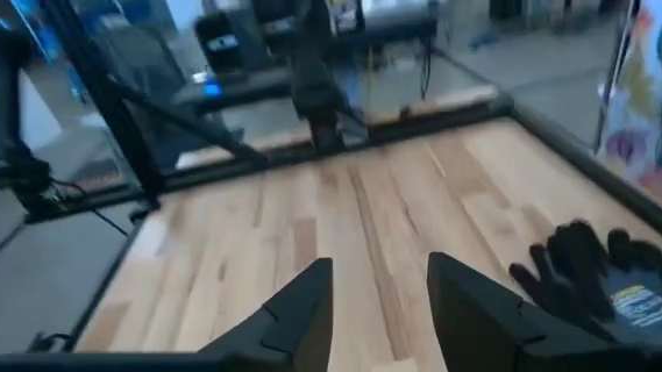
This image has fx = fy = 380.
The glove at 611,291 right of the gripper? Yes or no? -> yes
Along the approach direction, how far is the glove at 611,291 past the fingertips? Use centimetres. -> 22.7 centimetres from the fingertips.
